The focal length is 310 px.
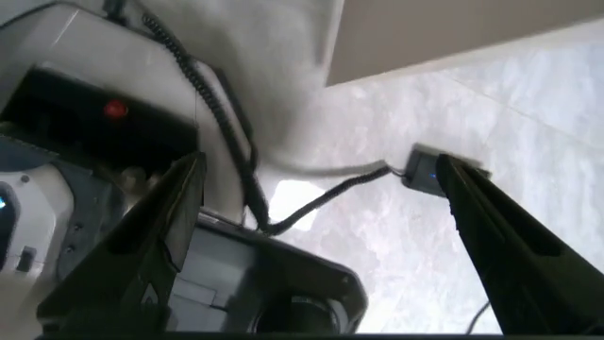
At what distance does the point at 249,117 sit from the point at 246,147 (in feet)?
0.779

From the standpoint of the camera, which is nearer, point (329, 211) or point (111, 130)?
point (111, 130)

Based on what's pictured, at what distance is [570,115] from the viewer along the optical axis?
2.614ft

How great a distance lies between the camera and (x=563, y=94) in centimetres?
78.6

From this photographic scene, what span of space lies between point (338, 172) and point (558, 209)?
2.079 ft

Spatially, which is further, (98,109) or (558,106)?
(558,106)

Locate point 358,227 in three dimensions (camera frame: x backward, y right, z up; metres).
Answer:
(-0.822, 0.152, -0.154)

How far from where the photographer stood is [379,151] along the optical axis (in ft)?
2.543

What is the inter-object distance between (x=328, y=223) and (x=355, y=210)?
78mm

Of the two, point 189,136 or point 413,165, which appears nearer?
point 189,136

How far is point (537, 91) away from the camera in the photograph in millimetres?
777

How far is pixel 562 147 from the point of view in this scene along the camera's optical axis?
81.2 cm

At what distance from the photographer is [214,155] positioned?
1.662 ft

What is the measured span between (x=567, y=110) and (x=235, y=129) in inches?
33.66

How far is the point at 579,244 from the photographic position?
88.4cm

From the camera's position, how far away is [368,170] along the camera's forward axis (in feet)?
2.575

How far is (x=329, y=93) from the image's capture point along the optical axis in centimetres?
73.8

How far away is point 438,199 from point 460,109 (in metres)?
0.237

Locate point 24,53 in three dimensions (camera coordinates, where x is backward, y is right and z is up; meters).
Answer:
(-0.450, -0.406, 0.170)

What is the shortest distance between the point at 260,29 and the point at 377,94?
12.24 inches

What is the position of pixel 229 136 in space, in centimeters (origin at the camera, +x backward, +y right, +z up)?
(-49.8, -11.4, 5.3)
